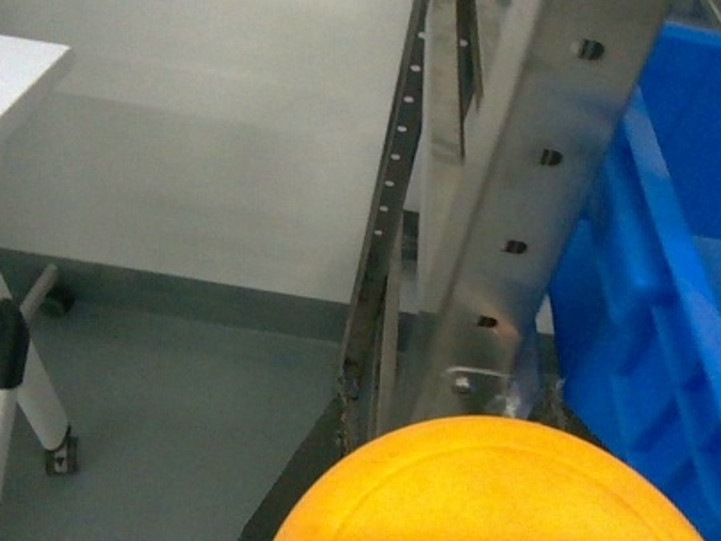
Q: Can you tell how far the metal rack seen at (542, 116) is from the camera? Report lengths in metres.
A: Maybe 0.295 m.
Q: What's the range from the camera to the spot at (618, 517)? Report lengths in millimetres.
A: Roughly 68 mm.
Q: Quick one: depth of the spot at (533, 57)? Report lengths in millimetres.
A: Its depth is about 278 mm.
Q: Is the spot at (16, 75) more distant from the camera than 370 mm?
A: yes
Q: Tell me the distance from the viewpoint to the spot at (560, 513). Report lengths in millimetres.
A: The spot at (560, 513) sits about 70 mm away.
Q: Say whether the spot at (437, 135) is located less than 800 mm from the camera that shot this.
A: yes
